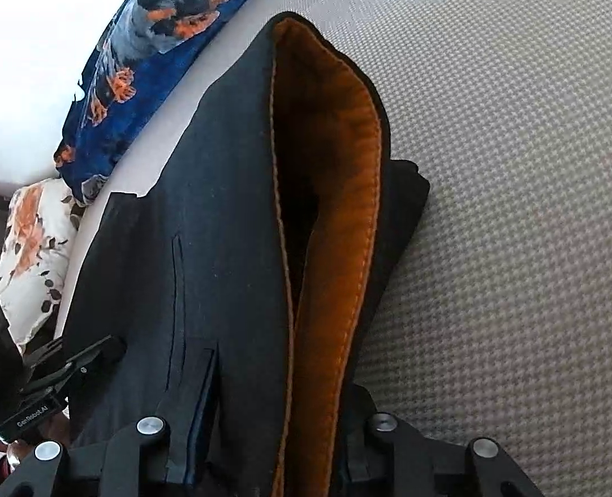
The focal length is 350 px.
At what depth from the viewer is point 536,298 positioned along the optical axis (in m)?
0.082

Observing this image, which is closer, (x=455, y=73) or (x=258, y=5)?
(x=455, y=73)

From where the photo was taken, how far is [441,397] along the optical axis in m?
0.093

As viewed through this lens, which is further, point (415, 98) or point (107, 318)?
point (107, 318)

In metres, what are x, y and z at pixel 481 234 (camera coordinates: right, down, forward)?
(0.056, -0.005, 0.101)

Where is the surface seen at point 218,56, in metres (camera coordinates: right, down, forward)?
(-0.097, -0.232, 0.363)

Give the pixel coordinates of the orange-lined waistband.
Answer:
(339, 236)

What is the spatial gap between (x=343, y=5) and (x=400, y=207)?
17.9 centimetres

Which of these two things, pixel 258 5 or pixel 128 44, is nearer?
pixel 258 5

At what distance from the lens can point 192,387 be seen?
8.6 centimetres

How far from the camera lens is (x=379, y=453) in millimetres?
71

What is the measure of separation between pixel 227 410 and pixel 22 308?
85.2cm

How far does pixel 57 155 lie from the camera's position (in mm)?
674

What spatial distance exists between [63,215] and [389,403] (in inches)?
38.43

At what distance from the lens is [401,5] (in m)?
0.160

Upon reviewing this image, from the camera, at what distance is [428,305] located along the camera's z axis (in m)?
0.107

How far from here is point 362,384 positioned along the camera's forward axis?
0.115 m

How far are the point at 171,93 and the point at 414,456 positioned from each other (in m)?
0.547
